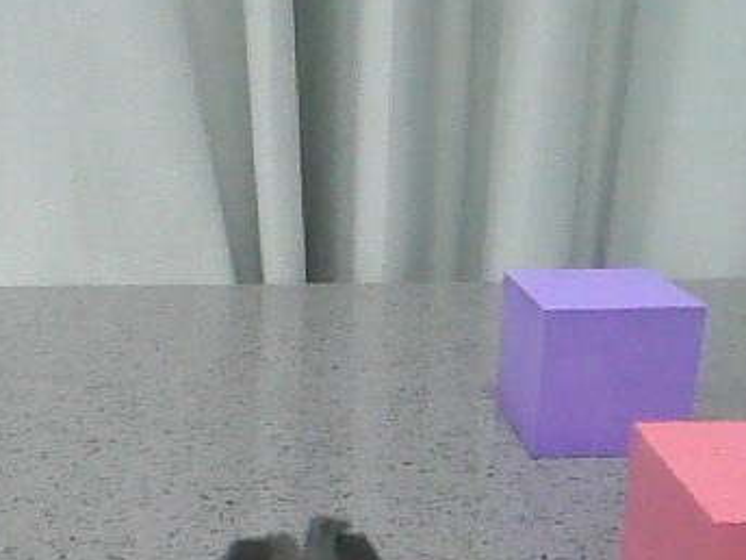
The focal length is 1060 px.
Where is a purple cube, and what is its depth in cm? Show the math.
Position in the image: (601, 344)
Endpoints: (502, 362), (699, 362)
Span in pixels = 699 - 502 = 197 px
Physical span ≈ 7.7 cm
Distance from the camera = focal length · physical span / span in pixels = 1060 · 7.7 / 197 = 41.4 cm
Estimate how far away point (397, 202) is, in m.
0.667
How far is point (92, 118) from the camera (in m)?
0.628
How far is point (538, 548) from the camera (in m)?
0.342
